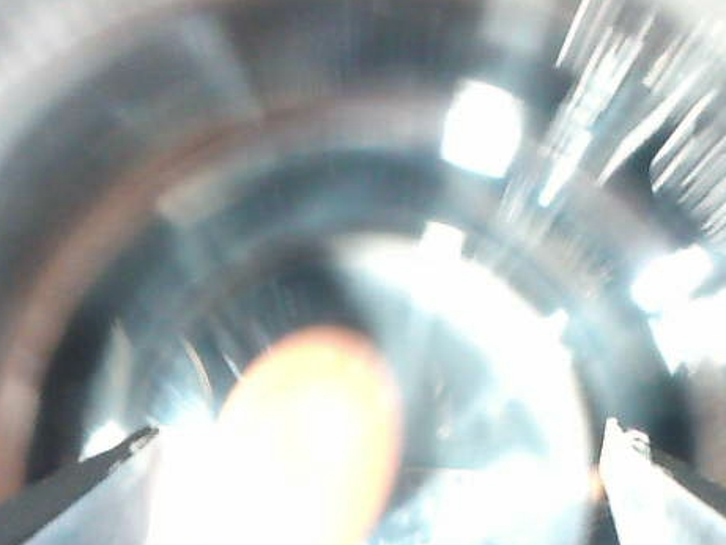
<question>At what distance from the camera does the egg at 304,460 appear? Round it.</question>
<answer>8in.</answer>
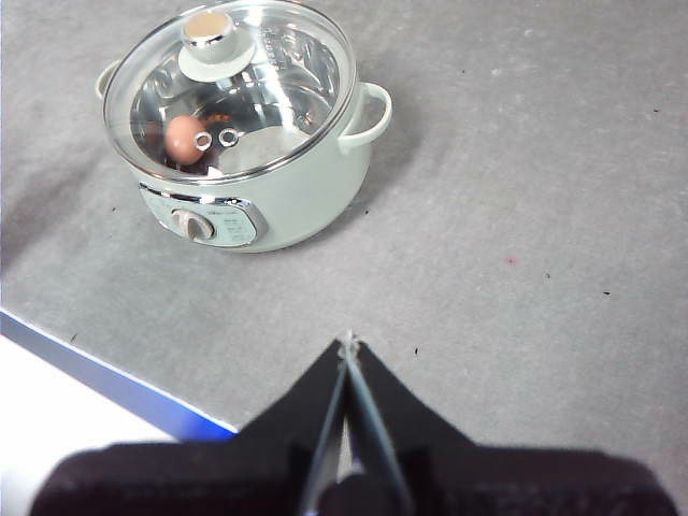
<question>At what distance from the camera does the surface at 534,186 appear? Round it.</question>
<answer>20in.</answer>
